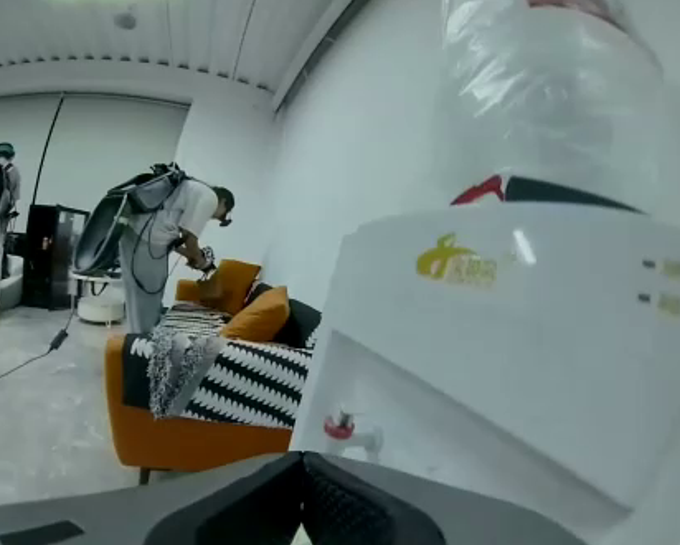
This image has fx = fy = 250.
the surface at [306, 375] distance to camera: 2.0 feet
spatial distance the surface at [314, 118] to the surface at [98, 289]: 8.5 feet
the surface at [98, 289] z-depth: 6.3 feet
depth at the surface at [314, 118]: 5.5 feet
